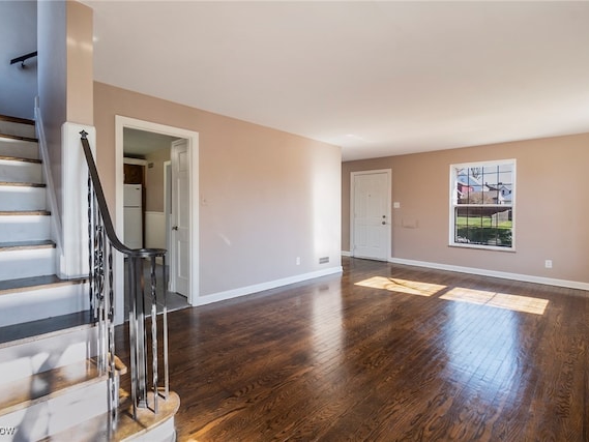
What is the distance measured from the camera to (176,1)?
1.97 m

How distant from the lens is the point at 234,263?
4.44m

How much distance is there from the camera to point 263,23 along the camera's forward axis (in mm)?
2197

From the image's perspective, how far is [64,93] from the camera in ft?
6.54

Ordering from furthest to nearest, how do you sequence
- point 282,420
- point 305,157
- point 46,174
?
1. point 305,157
2. point 46,174
3. point 282,420

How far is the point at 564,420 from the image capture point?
1931 millimetres

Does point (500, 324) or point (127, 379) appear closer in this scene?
point (127, 379)

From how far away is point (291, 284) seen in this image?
17.1ft

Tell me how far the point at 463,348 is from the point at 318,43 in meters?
2.81

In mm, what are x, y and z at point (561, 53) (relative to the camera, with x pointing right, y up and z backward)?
(2087, 1312, -2596)

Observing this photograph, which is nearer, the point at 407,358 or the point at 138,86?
the point at 407,358

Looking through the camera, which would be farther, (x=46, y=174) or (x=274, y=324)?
(x=274, y=324)

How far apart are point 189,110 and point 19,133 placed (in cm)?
170

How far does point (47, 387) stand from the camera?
4.62 feet

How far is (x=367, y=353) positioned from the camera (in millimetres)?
2764

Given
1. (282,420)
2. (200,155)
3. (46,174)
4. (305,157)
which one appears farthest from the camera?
(305,157)

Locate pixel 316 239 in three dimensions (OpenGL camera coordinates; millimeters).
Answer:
(381, -330, -5791)

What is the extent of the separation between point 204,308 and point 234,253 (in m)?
0.85

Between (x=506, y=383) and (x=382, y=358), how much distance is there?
33.5 inches

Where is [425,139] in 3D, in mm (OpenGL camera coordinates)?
(2233, 1392, -5600)

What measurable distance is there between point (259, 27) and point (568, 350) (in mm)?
3654

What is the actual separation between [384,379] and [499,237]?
480 centimetres

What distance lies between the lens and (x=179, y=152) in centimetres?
441
